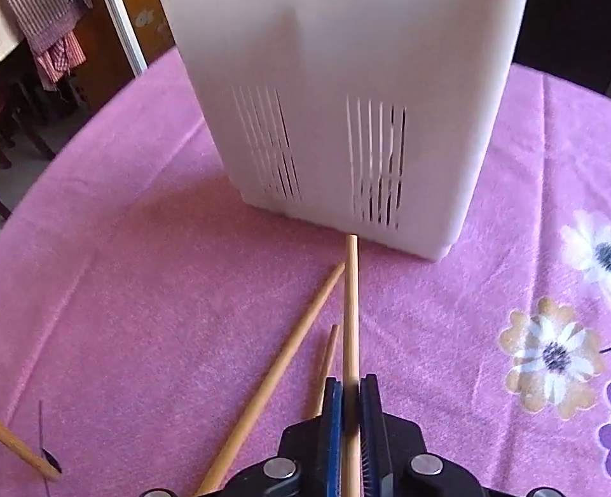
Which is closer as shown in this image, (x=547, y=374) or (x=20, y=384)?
(x=547, y=374)

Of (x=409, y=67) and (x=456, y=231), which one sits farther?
(x=456, y=231)

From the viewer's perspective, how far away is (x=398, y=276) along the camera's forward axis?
0.666 feet

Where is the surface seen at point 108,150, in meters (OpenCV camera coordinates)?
(-0.179, -0.092, 0.317)

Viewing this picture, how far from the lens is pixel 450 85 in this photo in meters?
0.12

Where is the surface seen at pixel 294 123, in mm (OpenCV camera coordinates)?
(-6, -54, 165)

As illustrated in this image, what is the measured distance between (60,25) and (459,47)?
132.5cm

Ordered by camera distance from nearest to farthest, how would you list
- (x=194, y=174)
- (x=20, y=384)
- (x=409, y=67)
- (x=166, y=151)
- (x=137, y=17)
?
(x=409, y=67), (x=20, y=384), (x=194, y=174), (x=166, y=151), (x=137, y=17)

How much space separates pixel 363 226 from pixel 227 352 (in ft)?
0.32

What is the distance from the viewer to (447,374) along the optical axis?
16.9 cm

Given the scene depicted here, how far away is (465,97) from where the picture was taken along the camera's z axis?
116 millimetres

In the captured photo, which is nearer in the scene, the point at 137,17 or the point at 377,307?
the point at 377,307

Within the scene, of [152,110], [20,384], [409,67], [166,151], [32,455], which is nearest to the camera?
[409,67]

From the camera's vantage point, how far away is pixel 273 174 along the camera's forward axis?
203 millimetres

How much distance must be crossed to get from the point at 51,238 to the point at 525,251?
1.099 ft

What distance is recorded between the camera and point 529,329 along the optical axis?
0.571ft

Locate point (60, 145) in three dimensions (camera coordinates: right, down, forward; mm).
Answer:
(-1283, -572, 1713)

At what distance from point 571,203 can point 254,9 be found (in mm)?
222

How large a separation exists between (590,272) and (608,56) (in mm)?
877

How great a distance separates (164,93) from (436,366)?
1.144 feet

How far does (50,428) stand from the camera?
17.8cm

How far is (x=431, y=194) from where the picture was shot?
0.531 feet

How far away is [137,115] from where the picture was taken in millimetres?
342
